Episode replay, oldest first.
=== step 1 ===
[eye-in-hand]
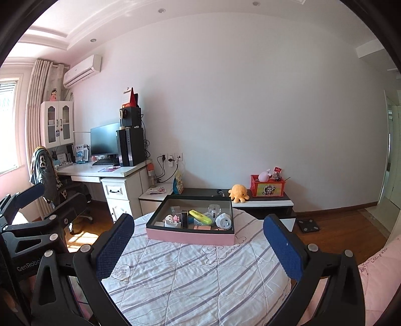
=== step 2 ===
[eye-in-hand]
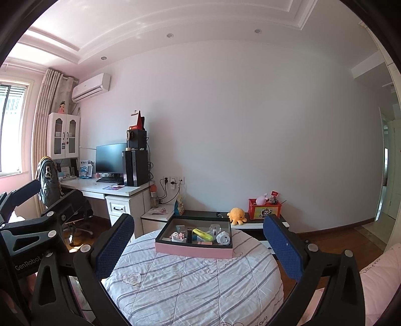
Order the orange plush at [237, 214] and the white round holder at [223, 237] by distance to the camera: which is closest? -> The white round holder
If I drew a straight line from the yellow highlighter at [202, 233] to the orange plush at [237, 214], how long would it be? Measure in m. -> ~0.906 m
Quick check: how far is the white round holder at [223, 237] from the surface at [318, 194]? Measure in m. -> ~1.727 m
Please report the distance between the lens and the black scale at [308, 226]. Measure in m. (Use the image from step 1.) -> ~1.384 m
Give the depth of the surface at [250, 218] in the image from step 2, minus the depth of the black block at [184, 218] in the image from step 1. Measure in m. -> 0.982 m
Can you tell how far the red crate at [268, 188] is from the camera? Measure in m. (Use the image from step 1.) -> ~1.383 m
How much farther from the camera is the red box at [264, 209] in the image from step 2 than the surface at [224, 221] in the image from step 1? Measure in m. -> 0.952 m
